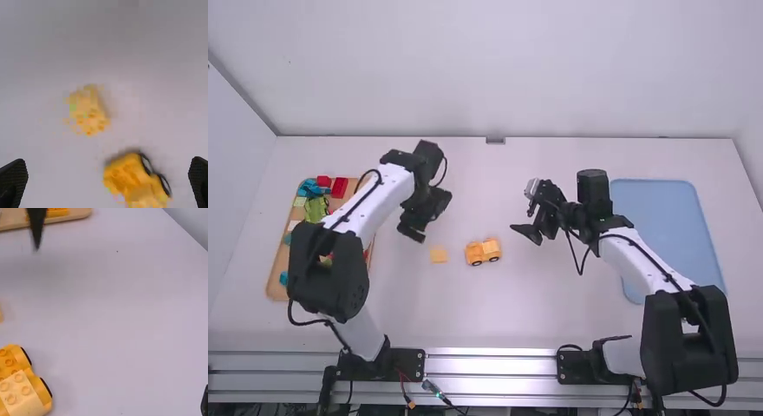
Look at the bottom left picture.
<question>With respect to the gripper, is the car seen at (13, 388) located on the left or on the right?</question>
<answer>Left, judging by the image.</answer>
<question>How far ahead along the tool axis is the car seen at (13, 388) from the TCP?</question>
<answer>About 4.2 inches along the axis.</answer>
